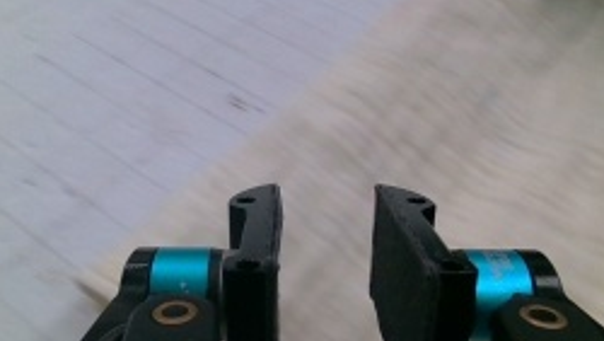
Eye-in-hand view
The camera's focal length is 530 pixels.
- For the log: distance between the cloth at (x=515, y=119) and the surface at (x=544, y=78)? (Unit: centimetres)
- Best guess: 3.9 centimetres.
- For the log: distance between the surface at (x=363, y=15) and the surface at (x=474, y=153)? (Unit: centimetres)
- Best guess: 9.8 centimetres.
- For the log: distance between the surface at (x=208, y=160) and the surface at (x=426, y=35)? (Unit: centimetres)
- Best guess: 13.5 centimetres.
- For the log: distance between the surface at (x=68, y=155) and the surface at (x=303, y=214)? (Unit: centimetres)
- Best guess: 8.5 centimetres.
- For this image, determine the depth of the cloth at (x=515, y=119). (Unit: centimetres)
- Its depth is about 23.0 centimetres.
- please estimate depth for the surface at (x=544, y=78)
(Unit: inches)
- Depth: 10.0 inches.
